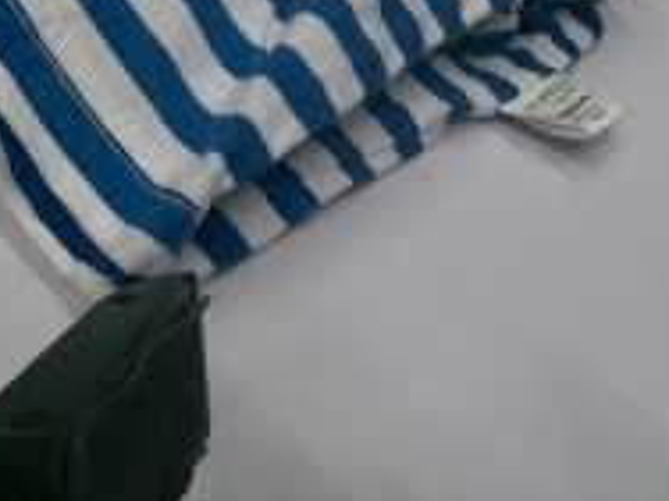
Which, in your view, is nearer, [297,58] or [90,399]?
[90,399]

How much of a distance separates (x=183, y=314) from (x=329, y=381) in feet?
0.181

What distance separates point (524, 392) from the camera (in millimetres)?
143

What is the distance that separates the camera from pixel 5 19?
0.478ft

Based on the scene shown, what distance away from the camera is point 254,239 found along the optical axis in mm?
152

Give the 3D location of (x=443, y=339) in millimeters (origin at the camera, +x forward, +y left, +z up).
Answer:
(147, -21, -17)

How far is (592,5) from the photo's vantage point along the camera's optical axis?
236mm

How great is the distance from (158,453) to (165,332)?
0.47 inches

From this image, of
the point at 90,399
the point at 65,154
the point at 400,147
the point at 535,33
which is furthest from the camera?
the point at 535,33

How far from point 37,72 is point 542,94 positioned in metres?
0.121

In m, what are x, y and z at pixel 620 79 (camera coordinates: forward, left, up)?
(0.224, -0.086, 0.051)

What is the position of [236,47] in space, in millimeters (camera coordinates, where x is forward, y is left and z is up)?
(163, 20, 42)

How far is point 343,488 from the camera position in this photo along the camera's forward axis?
12.3 cm

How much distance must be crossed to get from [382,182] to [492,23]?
0.213 ft

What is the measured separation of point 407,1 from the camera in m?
0.172

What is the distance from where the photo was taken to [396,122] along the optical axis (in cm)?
18.0

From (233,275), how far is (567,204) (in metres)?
0.083

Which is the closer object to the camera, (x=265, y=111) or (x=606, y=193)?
(x=265, y=111)

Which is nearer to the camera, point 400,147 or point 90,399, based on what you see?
point 90,399

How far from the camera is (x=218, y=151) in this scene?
135mm

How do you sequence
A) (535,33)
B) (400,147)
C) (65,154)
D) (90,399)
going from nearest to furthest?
(90,399) → (65,154) → (400,147) → (535,33)

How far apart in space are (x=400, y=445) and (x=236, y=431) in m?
0.027

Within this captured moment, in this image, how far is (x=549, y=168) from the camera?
0.189 m
